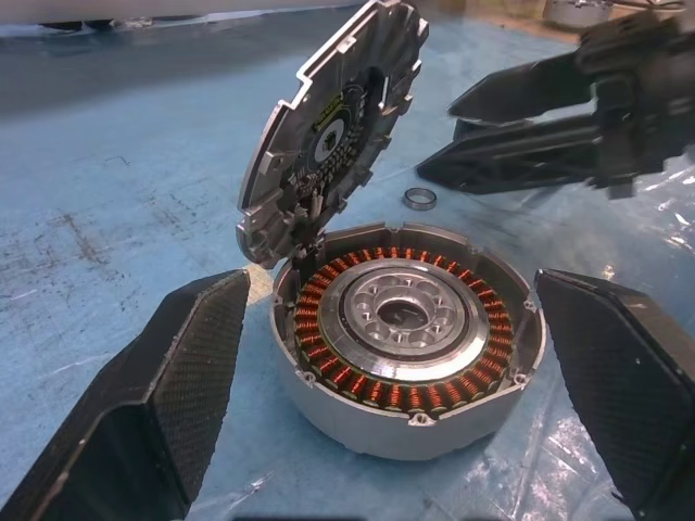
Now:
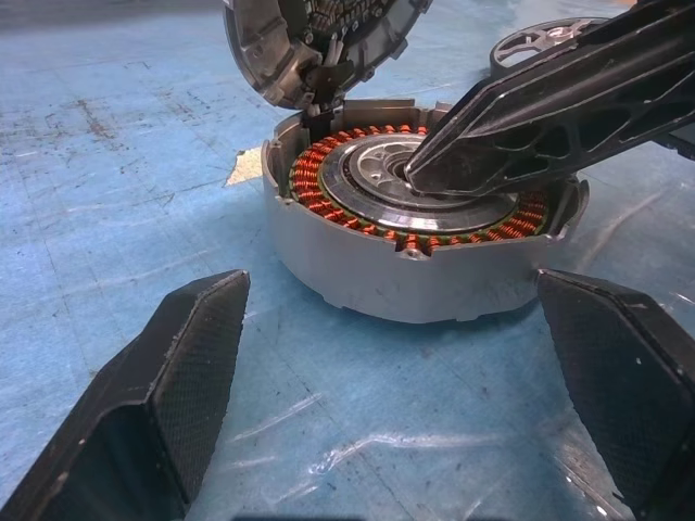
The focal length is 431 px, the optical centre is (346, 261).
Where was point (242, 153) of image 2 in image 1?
hidden
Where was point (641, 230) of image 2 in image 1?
hidden
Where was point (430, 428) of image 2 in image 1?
out of view
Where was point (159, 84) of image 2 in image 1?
[141, 186]
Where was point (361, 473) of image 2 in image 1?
out of view
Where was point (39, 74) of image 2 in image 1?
[19, 182]
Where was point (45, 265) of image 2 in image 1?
hidden
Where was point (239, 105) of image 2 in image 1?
[223, 209]
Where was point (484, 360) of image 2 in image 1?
[478, 502]
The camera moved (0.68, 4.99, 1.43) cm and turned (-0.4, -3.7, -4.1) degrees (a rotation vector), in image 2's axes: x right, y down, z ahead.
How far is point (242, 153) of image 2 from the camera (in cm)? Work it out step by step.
In image 1: hidden, so can't triangulate
Depth ~ 19.4 cm
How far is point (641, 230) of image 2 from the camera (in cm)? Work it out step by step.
In image 1: hidden, so can't triangulate
Depth ~ 16.3 cm
